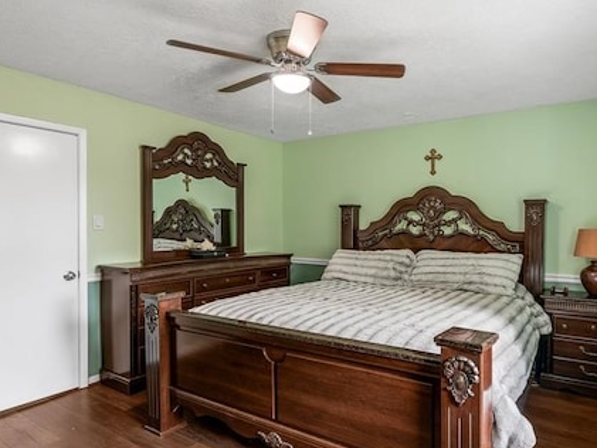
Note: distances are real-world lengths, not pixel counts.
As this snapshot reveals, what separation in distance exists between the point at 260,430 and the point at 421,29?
235 centimetres

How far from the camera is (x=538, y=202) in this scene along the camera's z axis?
3247 mm

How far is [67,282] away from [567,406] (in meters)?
3.88

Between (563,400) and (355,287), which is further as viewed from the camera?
(355,287)

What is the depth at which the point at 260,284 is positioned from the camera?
433 centimetres

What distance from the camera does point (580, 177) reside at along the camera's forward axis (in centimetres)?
318

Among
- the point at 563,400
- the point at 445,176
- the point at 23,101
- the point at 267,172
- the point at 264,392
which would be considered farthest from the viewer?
the point at 267,172

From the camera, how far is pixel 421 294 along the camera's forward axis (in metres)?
3.07

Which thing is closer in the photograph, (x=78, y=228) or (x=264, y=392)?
(x=264, y=392)

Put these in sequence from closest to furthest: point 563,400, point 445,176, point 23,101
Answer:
1. point 563,400
2. point 23,101
3. point 445,176

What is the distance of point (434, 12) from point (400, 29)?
23 centimetres

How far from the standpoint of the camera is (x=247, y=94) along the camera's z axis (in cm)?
343

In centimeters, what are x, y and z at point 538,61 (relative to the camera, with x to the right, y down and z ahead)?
(156, -106, 246)

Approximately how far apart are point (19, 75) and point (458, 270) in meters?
3.60

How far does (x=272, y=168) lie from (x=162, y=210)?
1.62 metres

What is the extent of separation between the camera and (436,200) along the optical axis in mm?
3880

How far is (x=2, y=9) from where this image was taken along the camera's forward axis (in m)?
2.29

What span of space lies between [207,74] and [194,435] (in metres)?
2.41

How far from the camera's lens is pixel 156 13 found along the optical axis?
2211 millimetres

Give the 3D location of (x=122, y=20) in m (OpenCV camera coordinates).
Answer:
(-0.91, -1.07, 2.32)

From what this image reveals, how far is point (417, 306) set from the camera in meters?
2.56

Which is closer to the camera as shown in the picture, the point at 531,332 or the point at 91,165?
the point at 531,332

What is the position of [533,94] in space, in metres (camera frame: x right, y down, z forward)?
(1.90, -1.05, 3.06)
